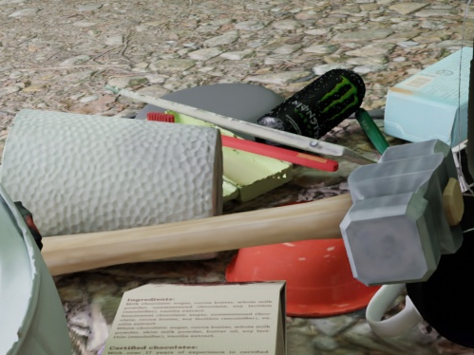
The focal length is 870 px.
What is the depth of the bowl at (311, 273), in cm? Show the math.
Edges: (226, 270), (377, 290)
Real size ≈ 11.4 cm
Size in pixels = √((377 − 226)² + (290 − 270)²) = 152 px
Depth = focal length × real size / size in pixels = 870 × 11.4 / 152 = 65.2 cm
